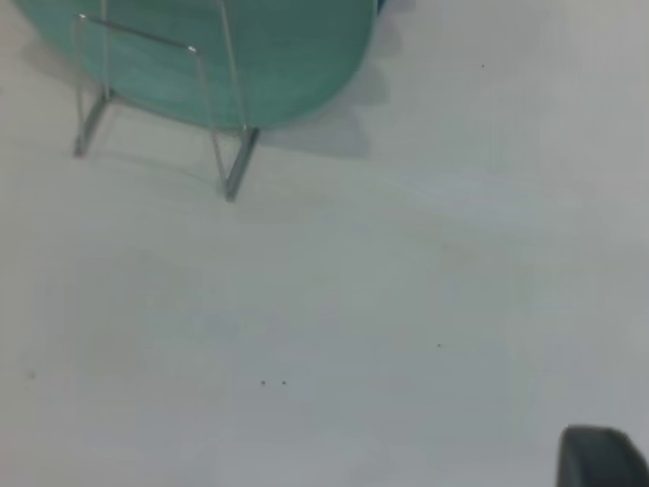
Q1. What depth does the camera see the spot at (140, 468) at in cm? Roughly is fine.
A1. around 43 cm

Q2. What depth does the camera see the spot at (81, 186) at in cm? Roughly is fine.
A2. around 51 cm

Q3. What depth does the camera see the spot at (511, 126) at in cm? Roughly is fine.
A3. around 55 cm

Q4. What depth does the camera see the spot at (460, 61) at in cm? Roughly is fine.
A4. around 57 cm

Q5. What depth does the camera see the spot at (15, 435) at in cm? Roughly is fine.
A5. around 43 cm

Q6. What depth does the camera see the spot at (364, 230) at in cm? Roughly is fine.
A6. around 50 cm

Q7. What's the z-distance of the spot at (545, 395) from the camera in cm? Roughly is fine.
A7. around 46 cm

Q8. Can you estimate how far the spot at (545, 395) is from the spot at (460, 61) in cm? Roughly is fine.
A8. around 21 cm

